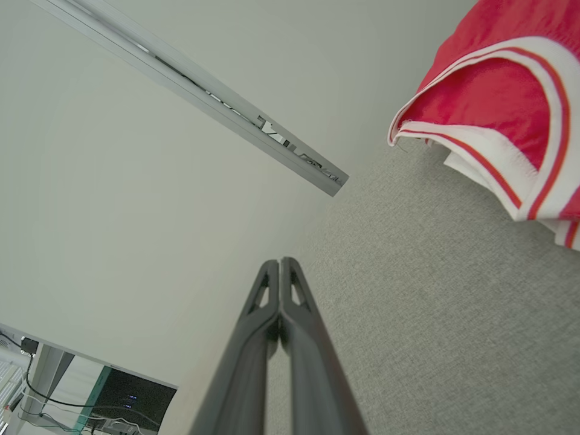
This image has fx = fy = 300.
[INFO] point (422, 221) distance from lens (inches): 9.7
[INFO] point (396, 64) observed depth (inches): 23.5
[INFO] point (557, 372) depth (inches): 5.2
